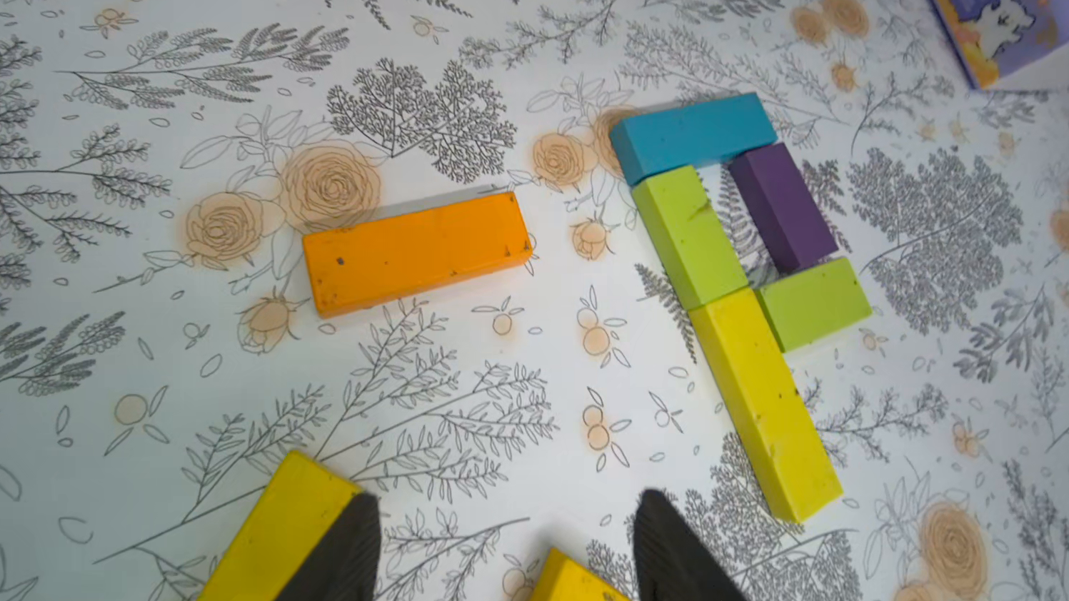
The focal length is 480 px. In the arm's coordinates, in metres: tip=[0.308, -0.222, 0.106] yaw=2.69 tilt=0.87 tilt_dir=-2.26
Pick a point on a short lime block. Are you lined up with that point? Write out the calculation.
Short lime block: pixel (815, 301)
Where the gripper would land, going straight down: (433, 480)
Gap right in the picture ≈ 0.178 m
Gap up in the picture ≈ 0.072 m
Picture right, in the arm's axes = (cos(yaw), sin(yaw)) = (cos(2.69), sin(2.69)) = (-0.900, 0.436)
Picture up, in the arm's axes = (-sin(yaw), cos(yaw)) = (-0.436, -0.900)
Move = gap right * picture right + gap up * picture up = 0.178 * (-0.900, 0.436) + 0.072 * (-0.436, -0.900) = (-0.192, 0.013) m
Target = tip + move = (0.308, -0.222) + (-0.192, 0.013) = (0.116, -0.209) m
Distance to move = sqrt((-0.192)^2 + 0.013^2) = 0.192 m
Lined up (within 0.02 m)? 0.192 >= 0.02, so no
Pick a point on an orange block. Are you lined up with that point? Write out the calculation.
Orange block: pixel (415, 254)
Where the gripper would land, going straight down: (433, 480)
Gap right in the picture ≈ -0.012 m
Gap up in the picture ≈ 0.076 m
Picture right, in the arm's axes = (cos(yaw), sin(yaw)) = (cos(2.69), sin(2.69)) = (-0.900, 0.436)
Picture up, in the arm's axes = (-sin(yaw), cos(yaw)) = (-0.436, -0.900)
Move = gap right * picture right + gap up * picture up = -0.012 * (-0.900, 0.436) + 0.076 * (-0.436, -0.900) = (-0.022, -0.074) m
Target = tip + move = (0.308, -0.222) + (-0.022, -0.074) = (0.286, -0.296) m
Distance to move = sqrt((-0.022)^2 + (-0.074)^2) = 0.077 m
Lined up (within 0.02 m)? 0.077 >= 0.02, so no
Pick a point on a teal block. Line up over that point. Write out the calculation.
Teal block: pixel (695, 135)
Where the gripper would land, going straight down: (433, 480)
Gap right in the picture ≈ 0.122 m
Gap up in the picture ≈ 0.147 m
Picture right, in the arm's axes = (cos(yaw), sin(yaw)) = (cos(2.69), sin(2.69)) = (-0.900, 0.436)
Picture up, in the arm's axes = (-sin(yaw), cos(yaw)) = (-0.436, -0.900)
Move = gap right * picture right + gap up * picture up = 0.122 * (-0.900, 0.436) + 0.147 * (-0.436, -0.900) = (-0.174, -0.079) m
Target = tip + move = (0.308, -0.222) + (-0.174, -0.079) = (0.134, -0.301) m
Distance to move = sqrt((-0.174)^2 + (-0.079)^2) = 0.191 m
Lined up before the move (within 0.02 m)? 0.191 >= 0.02, so no
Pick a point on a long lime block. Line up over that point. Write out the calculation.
Long lime block: pixel (686, 235)
Where the gripper would land, going straight down: (433, 480)
Gap right in the picture ≈ 0.110 m
Gap up in the picture ≈ 0.096 m
Picture right, in the arm's axes = (cos(yaw), sin(yaw)) = (cos(2.69), sin(2.69)) = (-0.900, 0.436)
Picture up, in the arm's axes = (-sin(yaw), cos(yaw)) = (-0.436, -0.900)
Move = gap right * picture right + gap up * picture up = 0.110 * (-0.900, 0.436) + 0.096 * (-0.436, -0.900) = (-0.141, -0.038) m
Target = tip + move = (0.308, -0.222) + (-0.141, -0.038) = (0.167, -0.260) m
Distance to move = sqrt((-0.141)^2 + (-0.038)^2) = 0.146 m
Lined up before the move (within 0.02 m)? 0.146 >= 0.02, so no
